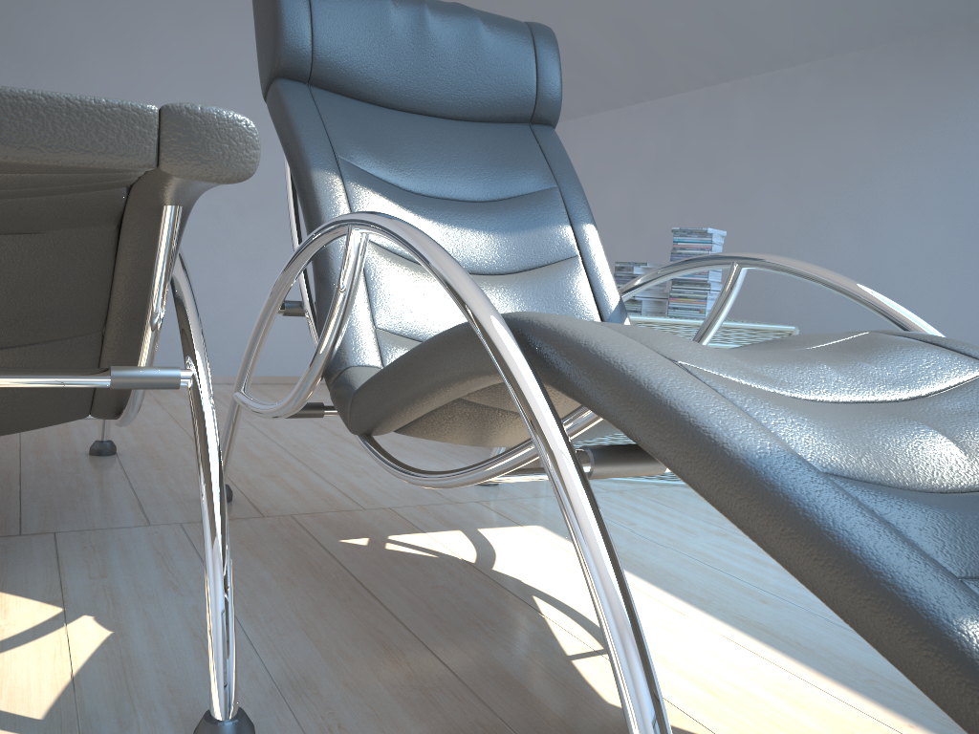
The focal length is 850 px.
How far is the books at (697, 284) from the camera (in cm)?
277.4
